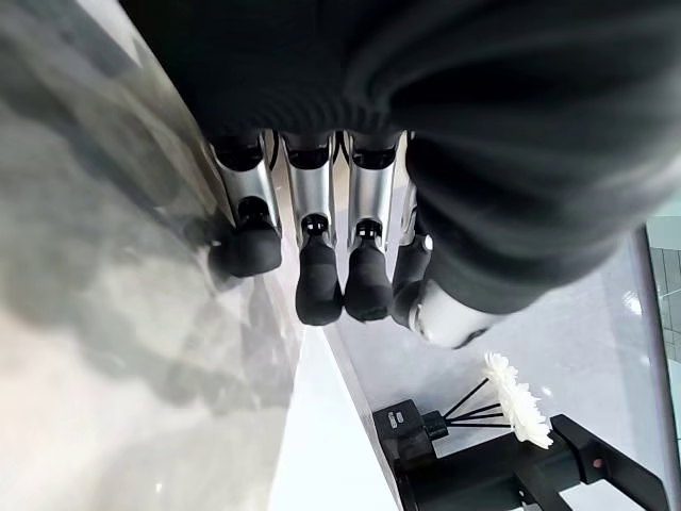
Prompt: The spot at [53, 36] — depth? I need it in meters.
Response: roughly 0.063 m

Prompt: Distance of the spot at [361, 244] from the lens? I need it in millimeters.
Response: roughly 140 mm

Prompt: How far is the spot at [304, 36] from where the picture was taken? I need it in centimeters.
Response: roughly 5.4 cm

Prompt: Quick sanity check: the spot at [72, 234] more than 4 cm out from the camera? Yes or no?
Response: yes

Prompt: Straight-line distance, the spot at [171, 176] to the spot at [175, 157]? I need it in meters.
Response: roughly 0.008 m

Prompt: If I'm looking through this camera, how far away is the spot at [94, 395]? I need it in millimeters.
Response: roughly 60 mm

